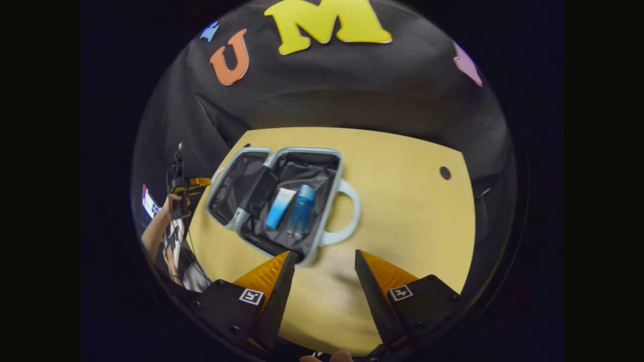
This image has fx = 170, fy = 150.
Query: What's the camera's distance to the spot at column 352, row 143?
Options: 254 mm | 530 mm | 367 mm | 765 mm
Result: 530 mm
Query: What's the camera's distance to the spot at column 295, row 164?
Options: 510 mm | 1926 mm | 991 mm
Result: 510 mm
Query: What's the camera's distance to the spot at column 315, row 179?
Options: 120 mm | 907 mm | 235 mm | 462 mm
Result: 462 mm
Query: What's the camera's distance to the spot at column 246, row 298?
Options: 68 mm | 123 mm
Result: 68 mm
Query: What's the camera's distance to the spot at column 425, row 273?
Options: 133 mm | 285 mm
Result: 285 mm
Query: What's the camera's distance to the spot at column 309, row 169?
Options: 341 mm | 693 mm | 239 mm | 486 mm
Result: 486 mm
